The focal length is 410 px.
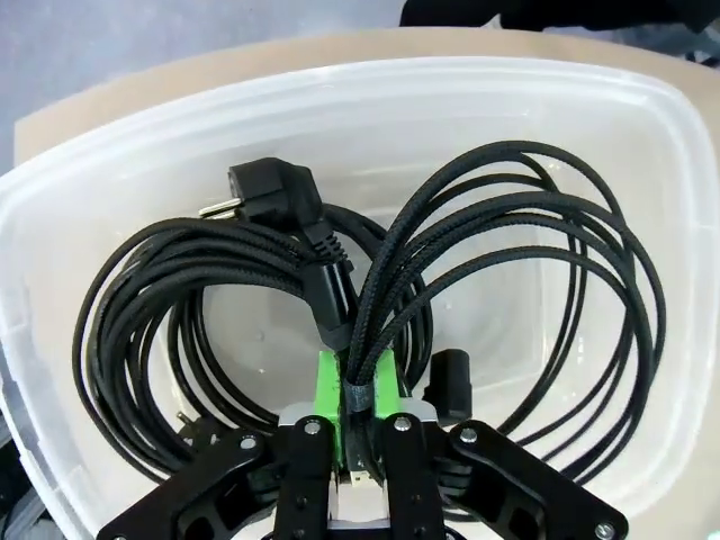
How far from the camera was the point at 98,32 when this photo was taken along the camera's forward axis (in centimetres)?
99.8

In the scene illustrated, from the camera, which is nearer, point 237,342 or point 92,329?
point 92,329

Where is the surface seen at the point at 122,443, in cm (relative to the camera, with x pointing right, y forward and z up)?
(-11.3, 15.9, -7.9)

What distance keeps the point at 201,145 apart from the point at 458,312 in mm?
172

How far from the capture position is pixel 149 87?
216mm

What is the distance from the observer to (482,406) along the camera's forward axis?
255mm

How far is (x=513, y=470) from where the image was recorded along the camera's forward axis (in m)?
0.087

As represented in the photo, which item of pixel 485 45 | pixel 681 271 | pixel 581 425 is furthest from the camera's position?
pixel 581 425

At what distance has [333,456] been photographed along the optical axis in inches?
3.82

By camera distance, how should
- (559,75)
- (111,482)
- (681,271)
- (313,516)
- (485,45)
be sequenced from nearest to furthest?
(313,516) < (559,75) < (681,271) < (111,482) < (485,45)

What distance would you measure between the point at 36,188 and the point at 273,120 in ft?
0.338

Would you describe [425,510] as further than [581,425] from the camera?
No

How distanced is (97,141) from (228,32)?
1.171 metres

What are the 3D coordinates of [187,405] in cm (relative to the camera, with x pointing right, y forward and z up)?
(-10.6, 22.8, -7.9)

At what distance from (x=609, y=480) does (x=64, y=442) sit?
0.293 m

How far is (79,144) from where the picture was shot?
11.5cm

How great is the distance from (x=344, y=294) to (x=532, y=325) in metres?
0.157

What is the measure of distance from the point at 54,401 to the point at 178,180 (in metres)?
0.133

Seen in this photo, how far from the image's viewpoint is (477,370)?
25.1 cm

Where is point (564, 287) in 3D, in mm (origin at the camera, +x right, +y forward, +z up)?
(132, 241, -7)

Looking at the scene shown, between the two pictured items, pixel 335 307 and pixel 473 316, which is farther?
pixel 473 316

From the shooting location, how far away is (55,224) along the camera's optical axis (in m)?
0.160

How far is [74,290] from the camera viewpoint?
190 mm
